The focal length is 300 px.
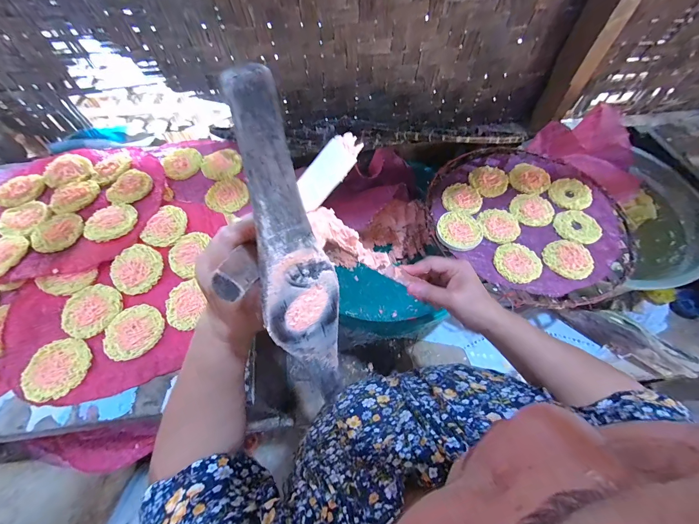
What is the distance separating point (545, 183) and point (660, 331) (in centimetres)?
39.6

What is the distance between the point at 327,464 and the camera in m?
0.255

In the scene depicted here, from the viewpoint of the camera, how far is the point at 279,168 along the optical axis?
0.149 meters

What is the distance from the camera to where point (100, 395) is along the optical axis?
39.1 centimetres

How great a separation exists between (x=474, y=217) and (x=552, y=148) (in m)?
0.285

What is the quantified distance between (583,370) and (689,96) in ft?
3.451

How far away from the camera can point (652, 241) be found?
2.207ft

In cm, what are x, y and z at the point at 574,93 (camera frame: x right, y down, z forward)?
(52.7, -39.6, 69.5)

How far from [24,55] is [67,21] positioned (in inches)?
5.60

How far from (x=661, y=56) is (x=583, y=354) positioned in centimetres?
90.6

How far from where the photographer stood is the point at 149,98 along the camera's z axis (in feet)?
3.080

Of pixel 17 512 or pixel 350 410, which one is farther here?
pixel 17 512

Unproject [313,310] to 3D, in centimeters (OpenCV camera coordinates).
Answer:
(-2.8, 3.7, 22.7)

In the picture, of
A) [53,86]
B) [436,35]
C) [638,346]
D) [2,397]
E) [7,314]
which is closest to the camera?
[2,397]

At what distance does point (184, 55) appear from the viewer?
0.673 metres

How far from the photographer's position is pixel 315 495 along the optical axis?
0.724 feet

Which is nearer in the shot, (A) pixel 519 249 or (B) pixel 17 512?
(A) pixel 519 249

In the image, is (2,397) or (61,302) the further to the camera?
(61,302)

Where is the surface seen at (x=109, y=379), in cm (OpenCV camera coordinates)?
(-32.4, 15.9, 40.0)

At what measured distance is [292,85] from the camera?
729 mm

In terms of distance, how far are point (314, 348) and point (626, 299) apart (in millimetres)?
773

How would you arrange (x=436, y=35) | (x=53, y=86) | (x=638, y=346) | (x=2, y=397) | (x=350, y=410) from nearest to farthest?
(x=350, y=410)
(x=2, y=397)
(x=638, y=346)
(x=436, y=35)
(x=53, y=86)

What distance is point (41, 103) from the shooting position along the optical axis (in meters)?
0.752
